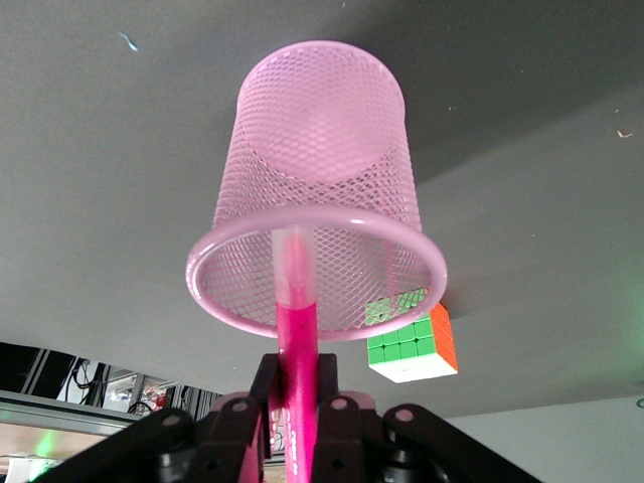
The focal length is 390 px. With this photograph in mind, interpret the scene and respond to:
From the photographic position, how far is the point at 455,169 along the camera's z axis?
217 millimetres

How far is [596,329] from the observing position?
0.399 meters

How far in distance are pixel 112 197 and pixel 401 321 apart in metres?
0.193

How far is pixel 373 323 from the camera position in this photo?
0.532 feet

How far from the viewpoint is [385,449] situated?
10.7cm

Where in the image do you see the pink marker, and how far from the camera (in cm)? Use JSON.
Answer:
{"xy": [295, 332], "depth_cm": 13.9}

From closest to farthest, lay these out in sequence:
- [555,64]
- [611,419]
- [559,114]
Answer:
[555,64] < [559,114] < [611,419]

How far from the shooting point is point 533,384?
568 millimetres

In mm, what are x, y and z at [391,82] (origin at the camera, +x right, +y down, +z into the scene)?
(28, -69, 163)

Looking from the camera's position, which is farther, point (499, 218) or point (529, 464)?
point (529, 464)

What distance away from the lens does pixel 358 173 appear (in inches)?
4.80

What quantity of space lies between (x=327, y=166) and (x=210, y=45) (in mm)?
86

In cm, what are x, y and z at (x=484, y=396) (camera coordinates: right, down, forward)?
(26.0, 24.7, 63.3)

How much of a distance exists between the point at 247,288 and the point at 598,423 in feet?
2.419

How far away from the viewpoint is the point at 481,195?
23.4cm

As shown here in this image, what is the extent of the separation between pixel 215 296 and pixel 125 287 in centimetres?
23.3

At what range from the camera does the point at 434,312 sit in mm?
329

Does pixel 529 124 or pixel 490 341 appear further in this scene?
pixel 490 341

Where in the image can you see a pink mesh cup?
[322, 150]
